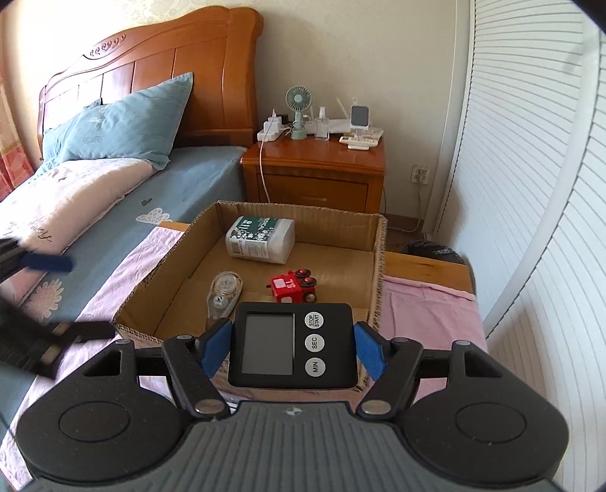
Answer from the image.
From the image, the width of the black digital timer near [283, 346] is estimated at 55 mm.
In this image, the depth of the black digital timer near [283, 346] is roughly 118 mm.
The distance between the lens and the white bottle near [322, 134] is 995 mm.
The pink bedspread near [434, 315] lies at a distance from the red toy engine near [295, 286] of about 182 mm.
